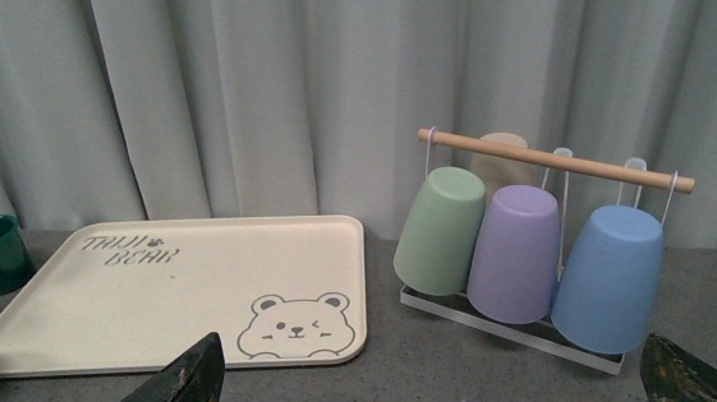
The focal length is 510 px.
> In the direction the fingers point, how far is the cup rack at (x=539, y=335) ahead of the jaws? Report lengths in inches.
11.5 in
> Looking at the image, is the cup rack situated on the gripper's left or right?
Right
